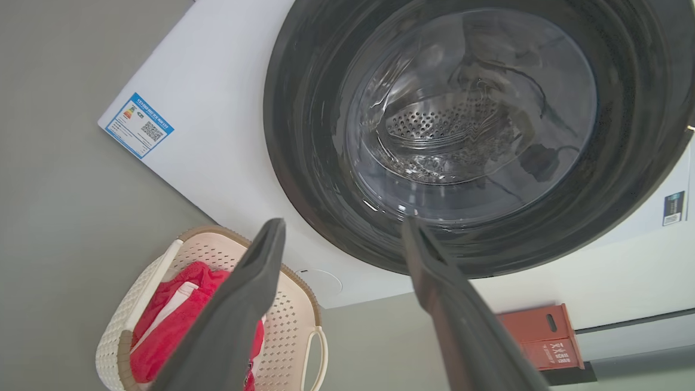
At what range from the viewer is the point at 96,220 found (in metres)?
0.445

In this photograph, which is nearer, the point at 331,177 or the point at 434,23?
the point at 434,23

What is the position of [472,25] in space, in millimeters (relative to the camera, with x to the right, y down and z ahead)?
(136, -185, 308)

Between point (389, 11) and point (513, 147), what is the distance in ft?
0.872

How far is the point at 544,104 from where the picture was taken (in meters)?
0.360

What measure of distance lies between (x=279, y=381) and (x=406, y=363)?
2.098 feet

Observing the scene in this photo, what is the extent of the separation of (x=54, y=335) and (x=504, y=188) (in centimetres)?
65.3

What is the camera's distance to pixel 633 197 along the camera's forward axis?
1.170ft

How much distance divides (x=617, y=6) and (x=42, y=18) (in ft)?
2.689

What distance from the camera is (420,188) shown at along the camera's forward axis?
496 millimetres

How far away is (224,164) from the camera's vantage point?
482 millimetres

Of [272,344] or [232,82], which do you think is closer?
[232,82]

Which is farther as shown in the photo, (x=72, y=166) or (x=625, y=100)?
(x=72, y=166)

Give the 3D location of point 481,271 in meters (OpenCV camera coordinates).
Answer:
(0.221, 0.126, 0.489)

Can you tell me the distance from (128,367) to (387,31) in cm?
44.5

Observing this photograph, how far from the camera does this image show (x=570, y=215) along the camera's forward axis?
404 mm

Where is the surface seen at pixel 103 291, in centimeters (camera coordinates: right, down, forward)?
(-35.5, 14.0, 42.1)

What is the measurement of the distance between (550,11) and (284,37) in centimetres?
27.2

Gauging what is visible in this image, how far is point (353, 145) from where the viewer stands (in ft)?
1.407

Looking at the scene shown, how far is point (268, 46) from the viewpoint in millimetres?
345

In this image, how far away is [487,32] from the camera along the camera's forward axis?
1.030ft
